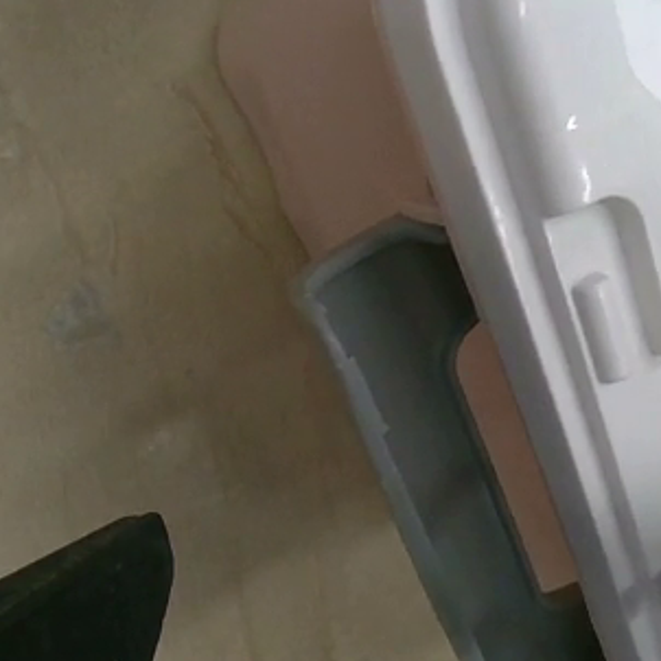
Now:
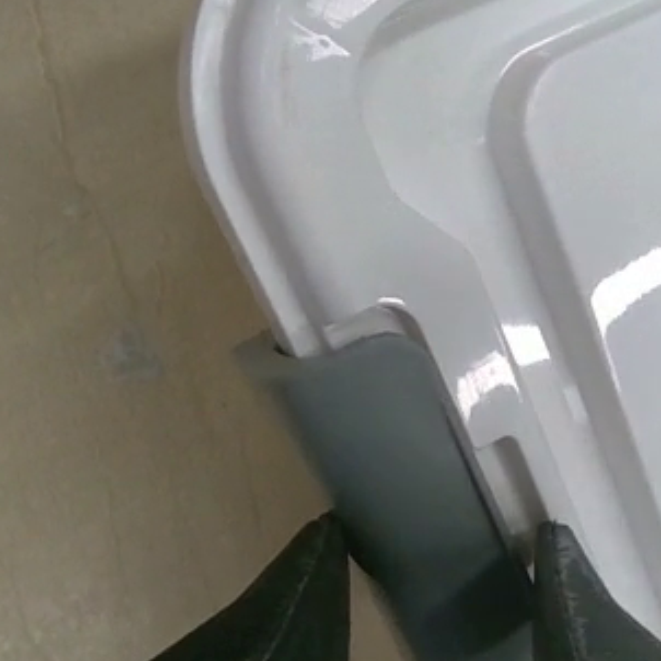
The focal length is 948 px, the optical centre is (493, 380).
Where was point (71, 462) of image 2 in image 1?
[17, 444]
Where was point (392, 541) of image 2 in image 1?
moved
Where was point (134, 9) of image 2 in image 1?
out of view
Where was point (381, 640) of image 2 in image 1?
[354, 610]
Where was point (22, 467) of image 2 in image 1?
out of view
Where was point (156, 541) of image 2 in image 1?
hidden
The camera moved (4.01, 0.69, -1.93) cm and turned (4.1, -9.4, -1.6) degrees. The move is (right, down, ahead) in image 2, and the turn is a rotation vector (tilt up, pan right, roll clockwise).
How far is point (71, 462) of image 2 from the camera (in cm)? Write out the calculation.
In image 1: (17, 444)
Lens distortion: small
With the camera's turn undone = (17, 444) rotated by (-4.1, 9.4, 1.6) degrees = (194, 496)
Disparity in x = 194 - 71 = 123 px
Pixels from centre = 194 - 493 = -299 px
Depth = (focal length * move right - pixels from centre * move ahead) / disparity = (948 * 4.01 - (-299) * (-1.93)) / 123 = (3801.48 - 577.07) / 123 = 3224.41 / 123 = 26.2 cm
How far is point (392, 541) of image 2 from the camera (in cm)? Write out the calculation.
In image 1: it moved, so can't triangulate
Estimated depth ≈ 13.4 cm
